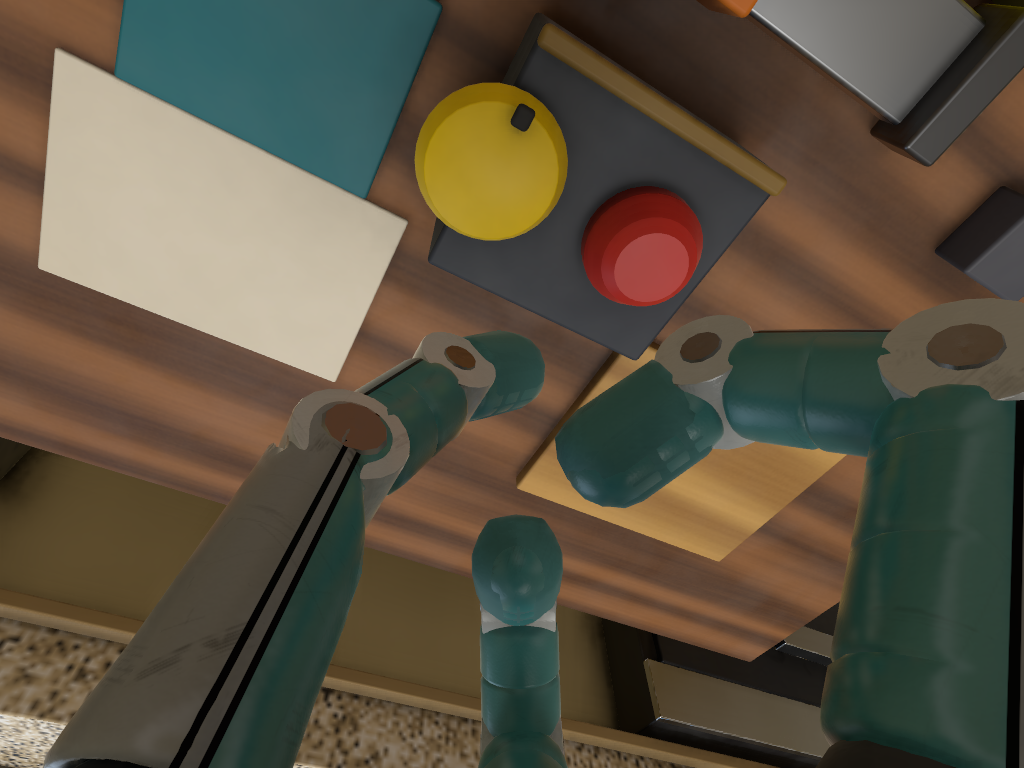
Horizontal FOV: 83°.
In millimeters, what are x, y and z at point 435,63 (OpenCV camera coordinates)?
(-29, -123, 221)

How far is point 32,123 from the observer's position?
0.229 meters

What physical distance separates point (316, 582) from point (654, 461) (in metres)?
0.052

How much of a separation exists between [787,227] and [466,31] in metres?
0.162

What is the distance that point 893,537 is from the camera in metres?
0.056

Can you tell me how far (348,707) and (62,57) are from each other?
45.3cm

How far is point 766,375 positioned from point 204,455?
336 millimetres

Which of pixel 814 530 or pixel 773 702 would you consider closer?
pixel 814 530

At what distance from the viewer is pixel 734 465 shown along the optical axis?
0.340 metres

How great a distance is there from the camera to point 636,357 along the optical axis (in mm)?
250

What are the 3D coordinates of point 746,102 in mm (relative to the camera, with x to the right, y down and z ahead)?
(94, -113, 232)

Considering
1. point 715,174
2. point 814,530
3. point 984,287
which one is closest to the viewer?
point 715,174

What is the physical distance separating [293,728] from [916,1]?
0.274 meters

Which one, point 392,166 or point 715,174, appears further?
point 392,166

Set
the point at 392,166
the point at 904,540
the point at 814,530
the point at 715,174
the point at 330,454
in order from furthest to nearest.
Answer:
1. the point at 814,530
2. the point at 392,166
3. the point at 715,174
4. the point at 330,454
5. the point at 904,540

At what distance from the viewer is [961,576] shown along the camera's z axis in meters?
0.051

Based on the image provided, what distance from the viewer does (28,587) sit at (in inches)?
17.61

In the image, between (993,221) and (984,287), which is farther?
(984,287)

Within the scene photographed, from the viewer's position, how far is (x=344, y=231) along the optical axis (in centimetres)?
25.6

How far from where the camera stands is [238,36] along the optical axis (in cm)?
21.1

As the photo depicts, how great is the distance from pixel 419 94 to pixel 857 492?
349mm

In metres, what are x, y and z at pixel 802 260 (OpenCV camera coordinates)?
(0.138, -0.059, 0.274)

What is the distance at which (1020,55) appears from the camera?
201mm
